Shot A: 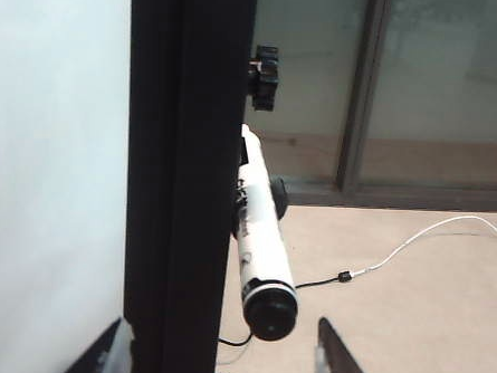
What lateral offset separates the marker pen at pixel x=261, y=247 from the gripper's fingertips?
right by 0.005m
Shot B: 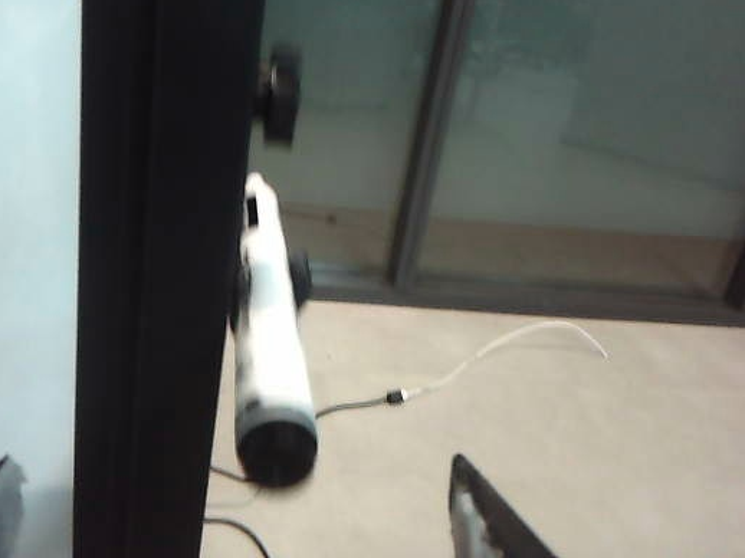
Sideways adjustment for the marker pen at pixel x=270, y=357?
right by 0.002m
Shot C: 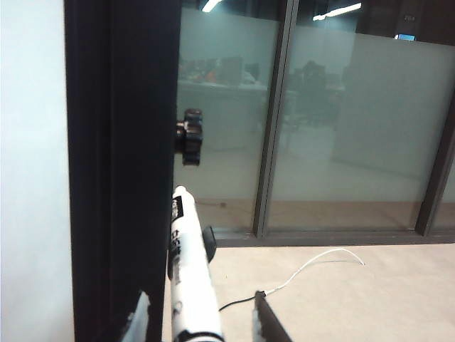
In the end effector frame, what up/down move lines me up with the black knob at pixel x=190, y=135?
up by 0.031m
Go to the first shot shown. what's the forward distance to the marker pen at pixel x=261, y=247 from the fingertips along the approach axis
approx. 0.050m
